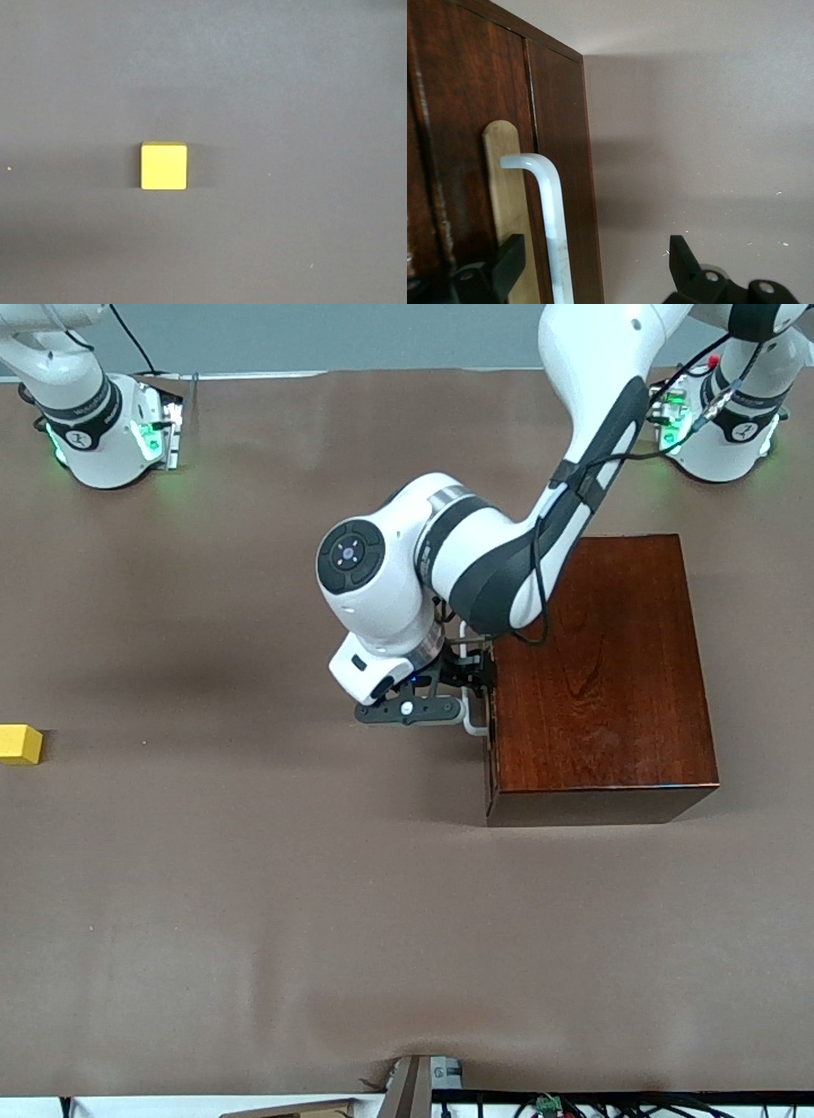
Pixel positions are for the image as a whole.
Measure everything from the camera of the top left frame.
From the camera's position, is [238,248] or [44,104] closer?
[44,104]

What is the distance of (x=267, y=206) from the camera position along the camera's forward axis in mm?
610

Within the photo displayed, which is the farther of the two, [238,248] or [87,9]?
[238,248]

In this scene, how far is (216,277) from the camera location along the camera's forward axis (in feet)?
2.024

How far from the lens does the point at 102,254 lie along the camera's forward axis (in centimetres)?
60.1

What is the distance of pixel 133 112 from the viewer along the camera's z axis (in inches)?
22.92

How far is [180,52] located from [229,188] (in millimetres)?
169

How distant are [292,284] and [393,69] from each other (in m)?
0.280

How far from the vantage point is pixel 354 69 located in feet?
1.956

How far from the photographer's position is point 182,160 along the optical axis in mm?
548

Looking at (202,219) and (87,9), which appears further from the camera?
(202,219)

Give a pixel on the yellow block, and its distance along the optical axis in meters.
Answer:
(164, 165), 0.548 meters

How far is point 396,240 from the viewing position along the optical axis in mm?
628

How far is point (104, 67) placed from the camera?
1.878 feet

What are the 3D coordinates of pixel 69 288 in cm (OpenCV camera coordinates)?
(-16.9, 17.1, 60.3)

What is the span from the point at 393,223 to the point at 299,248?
0.385 ft

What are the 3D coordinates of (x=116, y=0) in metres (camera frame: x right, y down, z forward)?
(-0.098, -0.168, 0.564)

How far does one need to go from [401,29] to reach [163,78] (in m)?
0.272
